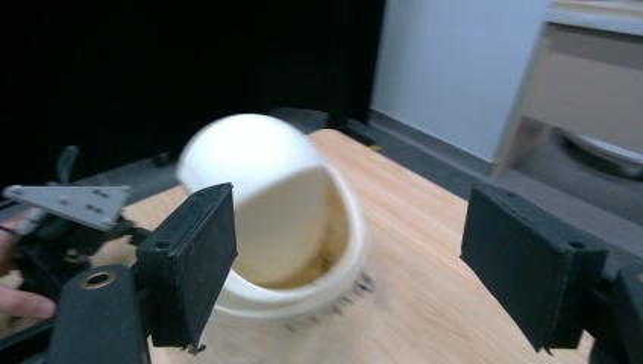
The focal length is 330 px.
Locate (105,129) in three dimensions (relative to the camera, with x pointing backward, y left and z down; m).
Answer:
(-1.222, 0.804, -0.194)

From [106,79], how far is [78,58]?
10.1cm

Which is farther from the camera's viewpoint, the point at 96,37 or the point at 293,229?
the point at 96,37

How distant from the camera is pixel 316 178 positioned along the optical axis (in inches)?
8.80

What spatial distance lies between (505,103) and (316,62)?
0.88m

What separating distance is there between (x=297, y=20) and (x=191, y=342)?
1.60 meters

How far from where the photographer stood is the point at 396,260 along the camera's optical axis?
39.4 centimetres

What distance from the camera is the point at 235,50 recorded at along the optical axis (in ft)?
4.54

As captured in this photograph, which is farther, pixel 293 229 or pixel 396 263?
pixel 396 263

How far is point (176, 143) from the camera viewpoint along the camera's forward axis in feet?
4.69

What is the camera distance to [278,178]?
0.20 metres

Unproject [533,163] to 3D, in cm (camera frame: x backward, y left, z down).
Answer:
(-161.6, -104.7, -9.2)

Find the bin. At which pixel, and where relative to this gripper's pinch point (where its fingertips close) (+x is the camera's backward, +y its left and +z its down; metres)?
(266, 205), offset (-0.089, 0.042, 0.008)

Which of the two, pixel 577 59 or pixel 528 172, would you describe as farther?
pixel 528 172

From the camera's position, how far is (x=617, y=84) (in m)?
1.08

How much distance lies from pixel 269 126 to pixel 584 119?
1397 mm

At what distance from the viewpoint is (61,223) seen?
284mm

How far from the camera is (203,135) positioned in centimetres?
21.1
